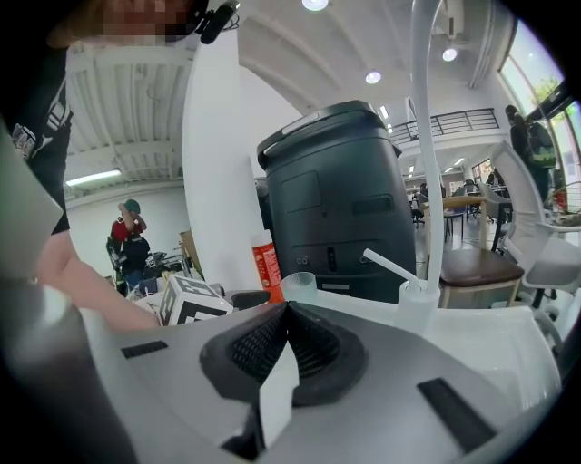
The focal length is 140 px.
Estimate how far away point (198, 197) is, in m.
0.366
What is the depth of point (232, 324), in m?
0.062
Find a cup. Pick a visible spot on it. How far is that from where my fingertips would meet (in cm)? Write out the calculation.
Where the fingertips would meet: pixel (281, 297), depth: about 10.7 cm
Cup: pixel (295, 292), depth: about 26.8 cm
Forward = object depth - fingertip depth = 26.8 - 10.7 = 16.1 cm
Right of the fingertips: about 1.7 cm
Down from the fingertips: about 6.9 cm
Total distance = sqrt(forward^2 + right^2 + down^2) = sqrt(16.1^2 + 1.7^2 + 6.9^2) = 17.6 cm
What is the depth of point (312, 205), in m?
0.451
